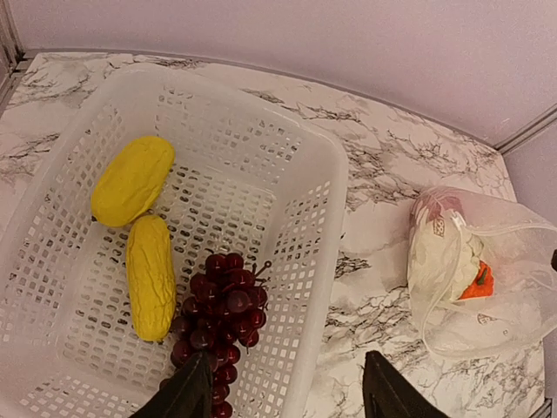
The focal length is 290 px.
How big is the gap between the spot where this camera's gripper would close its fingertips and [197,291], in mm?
183

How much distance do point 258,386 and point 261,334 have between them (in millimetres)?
52

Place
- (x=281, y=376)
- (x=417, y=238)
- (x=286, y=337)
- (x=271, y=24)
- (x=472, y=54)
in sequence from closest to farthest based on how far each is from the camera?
(x=281, y=376), (x=286, y=337), (x=417, y=238), (x=271, y=24), (x=472, y=54)

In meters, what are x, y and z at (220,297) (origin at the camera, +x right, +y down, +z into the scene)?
(-0.055, 0.072, 0.247)

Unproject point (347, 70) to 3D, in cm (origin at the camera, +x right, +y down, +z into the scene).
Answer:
(11.8, -26.7, 49.1)

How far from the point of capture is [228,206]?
346 mm

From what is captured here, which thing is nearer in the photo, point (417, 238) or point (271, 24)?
point (417, 238)

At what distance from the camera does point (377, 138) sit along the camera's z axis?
1.594ft

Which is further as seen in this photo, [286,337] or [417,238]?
[417,238]

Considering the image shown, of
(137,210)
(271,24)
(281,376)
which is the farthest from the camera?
(271,24)

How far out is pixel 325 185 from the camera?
29.6 cm

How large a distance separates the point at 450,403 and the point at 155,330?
0.442m

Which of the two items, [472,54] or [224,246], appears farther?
[472,54]

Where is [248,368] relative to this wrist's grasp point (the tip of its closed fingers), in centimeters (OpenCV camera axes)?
(-3.5, 9.6, 16.4)

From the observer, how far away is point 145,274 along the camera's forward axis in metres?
0.241

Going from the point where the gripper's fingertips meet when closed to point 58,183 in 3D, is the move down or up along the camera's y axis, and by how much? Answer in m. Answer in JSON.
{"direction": "up", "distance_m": 0.081}

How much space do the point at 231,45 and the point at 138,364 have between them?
0.473 meters

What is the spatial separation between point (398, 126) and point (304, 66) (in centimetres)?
21.1

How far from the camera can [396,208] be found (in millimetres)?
440

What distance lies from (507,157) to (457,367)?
0.636 metres

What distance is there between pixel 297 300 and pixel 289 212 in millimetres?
118

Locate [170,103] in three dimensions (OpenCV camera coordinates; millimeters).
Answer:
(-121, -119, 283)

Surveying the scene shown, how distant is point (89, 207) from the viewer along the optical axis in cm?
26.0

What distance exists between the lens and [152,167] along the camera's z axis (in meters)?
0.276

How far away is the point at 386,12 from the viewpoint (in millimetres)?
368

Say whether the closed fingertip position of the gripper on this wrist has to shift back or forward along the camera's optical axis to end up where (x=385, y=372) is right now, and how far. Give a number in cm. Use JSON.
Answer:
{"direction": "back", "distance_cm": 1.8}

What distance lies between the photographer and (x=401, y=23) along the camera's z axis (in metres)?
0.387
